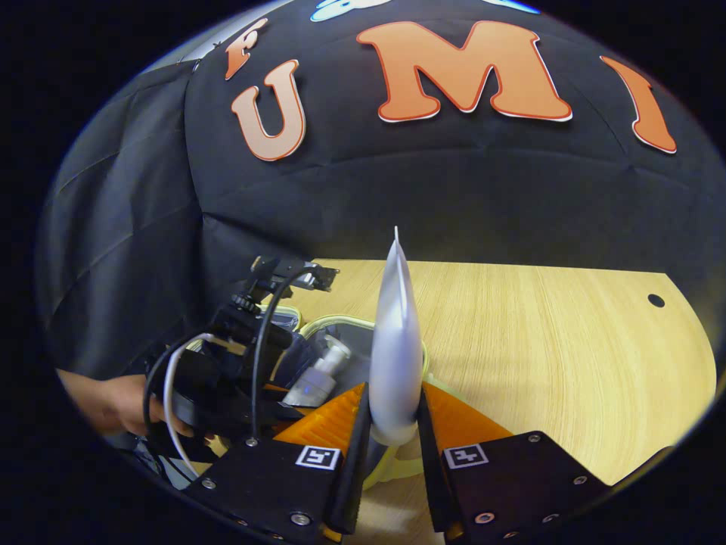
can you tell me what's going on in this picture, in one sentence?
a gripper holds up a shiny, pointed silvery object over a table, with a hand holding another black device beside a container with a pump bottle in it, and big orange letters on a dark cloth behind.
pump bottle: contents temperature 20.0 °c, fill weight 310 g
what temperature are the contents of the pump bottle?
20.0 °c
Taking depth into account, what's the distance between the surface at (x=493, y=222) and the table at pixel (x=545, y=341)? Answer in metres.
The straight-line distance between the surface at (x=493, y=222) and the table at pixel (x=545, y=341) is 0.289 m.
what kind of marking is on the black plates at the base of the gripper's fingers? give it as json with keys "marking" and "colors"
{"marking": "square fiducial-style tags", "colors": ["black", "white"]}
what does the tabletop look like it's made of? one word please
wood
